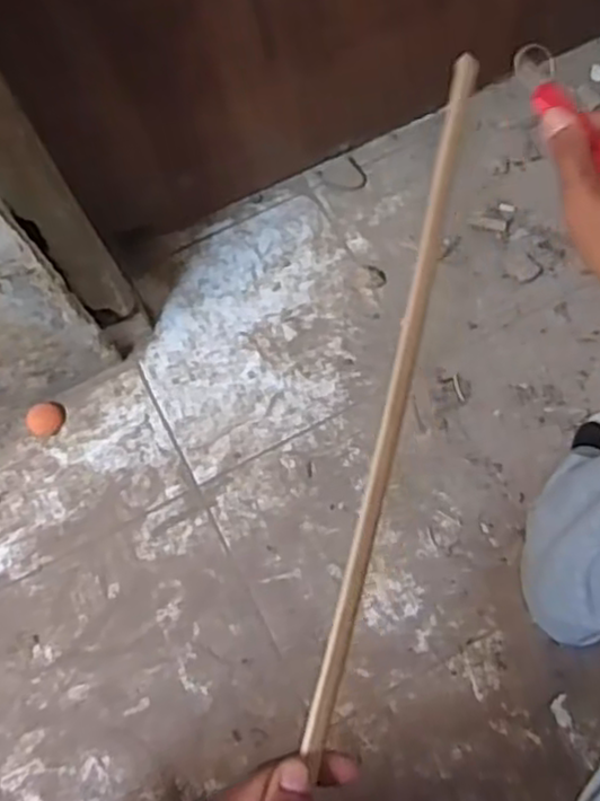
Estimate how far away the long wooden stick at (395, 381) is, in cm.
43.4
